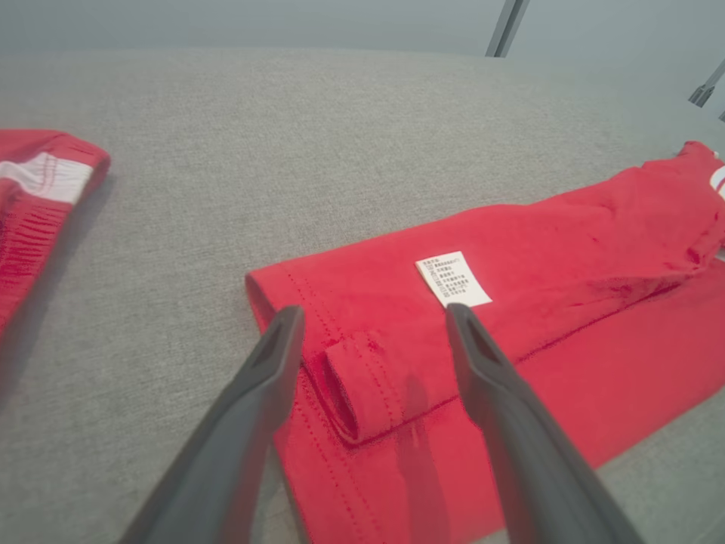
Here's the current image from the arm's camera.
depth at the surface at (x=659, y=135): 0.372 metres
depth to the surface at (x=530, y=409): 0.069 metres
the surface at (x=531, y=214) z distance from camera: 0.204 metres
the surface at (x=531, y=214) → the surface at (x=212, y=144) length: 0.187 metres
more distant of the surface at (x=683, y=511) / the surface at (x=212, y=144): The surface at (x=212, y=144)
deeper object, the surface at (x=636, y=100) vs the surface at (x=312, y=320): The surface at (x=636, y=100)
